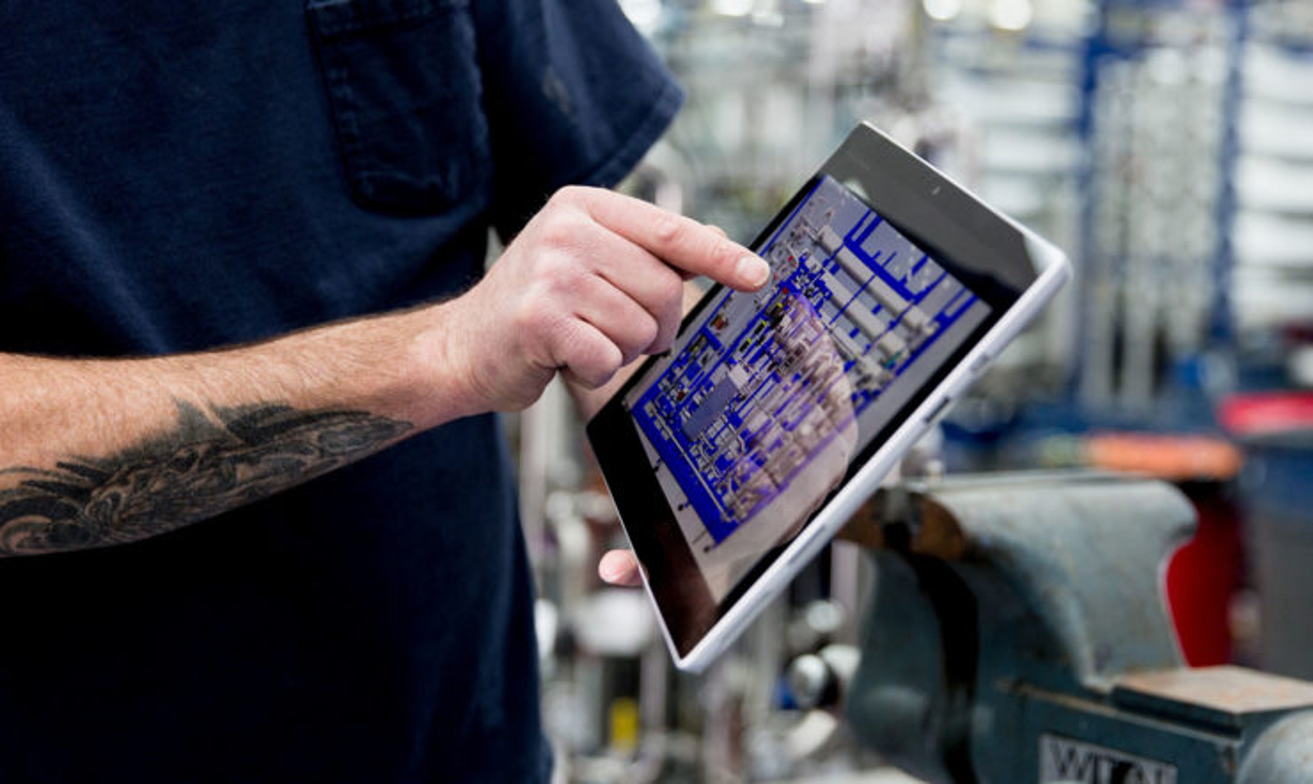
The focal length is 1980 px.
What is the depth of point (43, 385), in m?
0.978
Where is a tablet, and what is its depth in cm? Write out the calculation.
Pixel: (811, 380)
Opposite edges: (646, 588), (966, 194)
Span in pixels = √((966 - 646)² + (588 - 194)²) = 508 px
True span ≈ 23.0 cm
Depth = focal length × true span / span in pixels = 1980 × 23.0 / 508 = 89.6 cm
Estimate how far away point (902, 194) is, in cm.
90.1
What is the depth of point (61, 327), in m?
1.062
